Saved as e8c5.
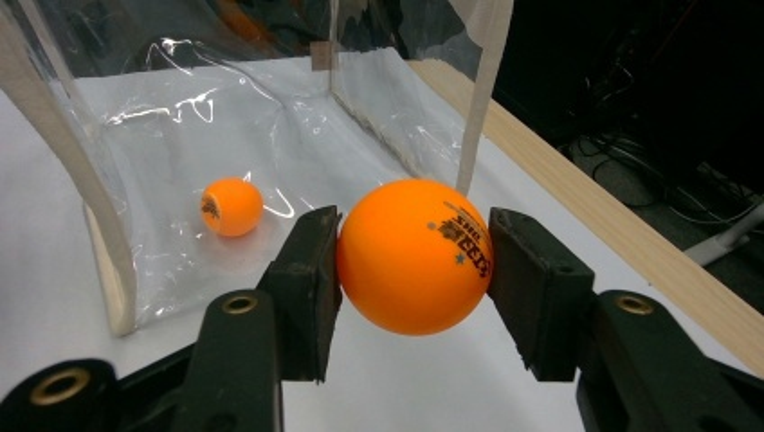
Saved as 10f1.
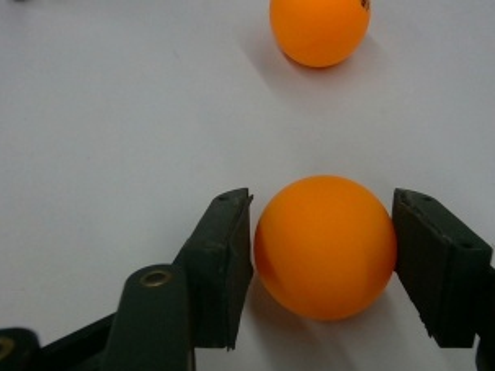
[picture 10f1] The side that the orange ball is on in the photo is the right.
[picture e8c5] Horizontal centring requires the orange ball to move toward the right.
